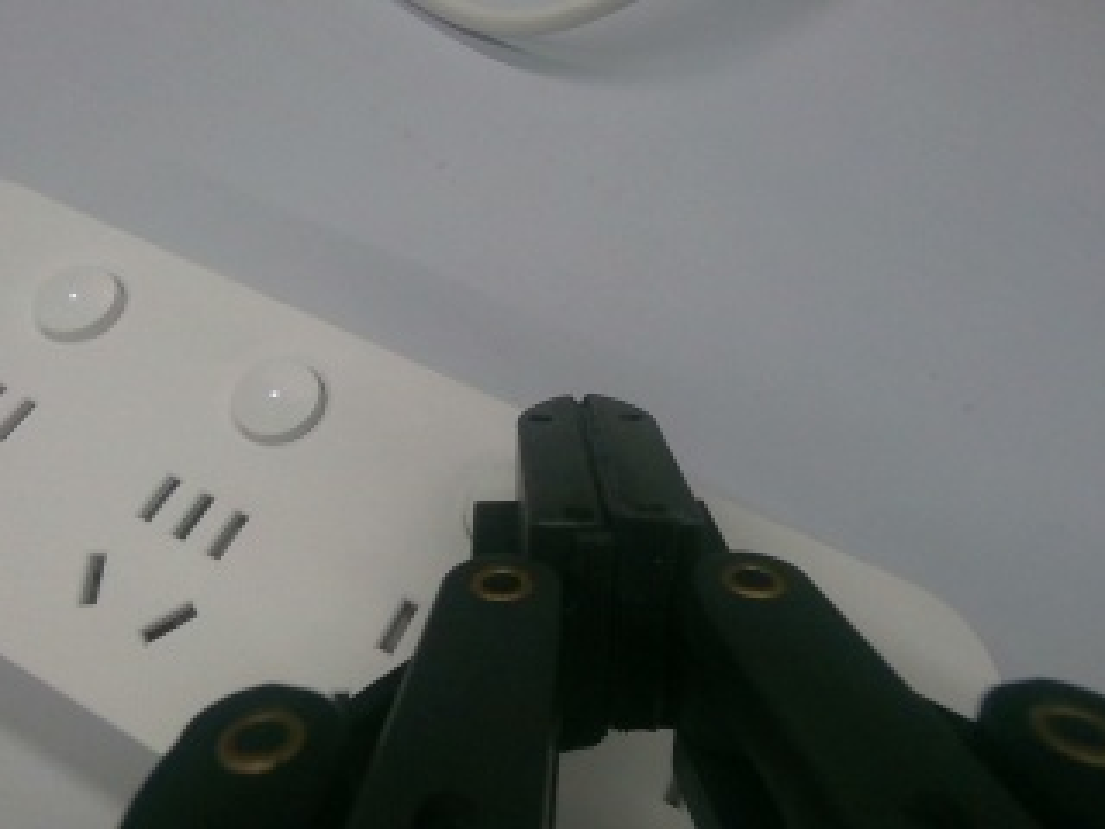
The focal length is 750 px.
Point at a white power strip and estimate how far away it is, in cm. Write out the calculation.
Position in the image: (139, 471)
Opposite edges: (21, 665), (198, 271)
Apparent span = sqrt((198 - 21)^2 + (665 - 271)^2) = 432 px
True span: about 6.8 cm
Depth = focal length * true span / apparent span = 750 * 6.8 / 432 = 11.8 cm
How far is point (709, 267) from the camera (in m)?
0.175
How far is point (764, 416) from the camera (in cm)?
15.7
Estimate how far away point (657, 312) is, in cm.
16.9
